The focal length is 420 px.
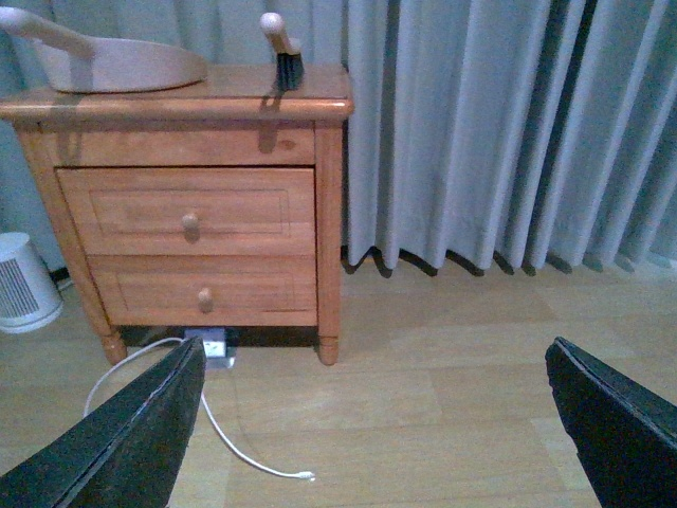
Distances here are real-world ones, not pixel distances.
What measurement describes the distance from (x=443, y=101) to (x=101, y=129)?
0.63 m

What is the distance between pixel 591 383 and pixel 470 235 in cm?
97.9

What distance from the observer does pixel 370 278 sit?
1.13m

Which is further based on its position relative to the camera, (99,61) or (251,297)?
(251,297)

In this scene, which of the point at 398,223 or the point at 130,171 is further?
the point at 398,223

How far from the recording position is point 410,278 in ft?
3.69

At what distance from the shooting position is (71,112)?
21.77 inches

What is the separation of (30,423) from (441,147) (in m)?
0.94

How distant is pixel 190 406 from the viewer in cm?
9.3

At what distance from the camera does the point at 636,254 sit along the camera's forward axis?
1012mm

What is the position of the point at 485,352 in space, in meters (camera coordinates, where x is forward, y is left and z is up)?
(0.881, -0.307, -0.197)

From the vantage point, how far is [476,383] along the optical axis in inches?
31.93

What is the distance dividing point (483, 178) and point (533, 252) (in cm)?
24.4

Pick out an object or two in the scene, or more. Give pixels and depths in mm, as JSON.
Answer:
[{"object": "floor", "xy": [445, 401], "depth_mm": 774}]

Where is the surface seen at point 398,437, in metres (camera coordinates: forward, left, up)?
(0.710, -0.101, -0.302)

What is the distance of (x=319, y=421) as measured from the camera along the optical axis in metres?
0.74

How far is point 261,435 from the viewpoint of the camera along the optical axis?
0.71 metres

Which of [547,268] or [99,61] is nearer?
[99,61]
